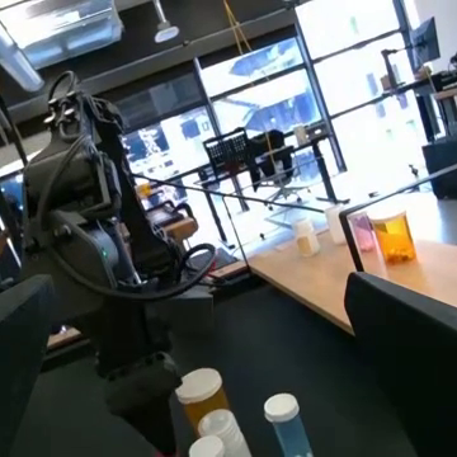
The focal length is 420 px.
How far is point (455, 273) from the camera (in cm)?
45.4
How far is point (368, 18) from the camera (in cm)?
367.7
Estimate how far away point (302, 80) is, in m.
3.834
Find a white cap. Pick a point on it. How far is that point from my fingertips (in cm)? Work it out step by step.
Where the fingertips would meet: pixel (212, 299), depth ≈ 10.9 cm
White cap: pixel (281, 406), depth ≈ 31.9 cm
Forward = object depth − fingertip depth = 31.9 − 10.9 = 21.0 cm
Right of the fingertips ≈ 7.4 cm
Down from the fingertips ≈ 11.9 cm
Total distance = √(forward² + right² + down²) = √(21.0² + 7.4² + 11.9²) = 25.2 cm
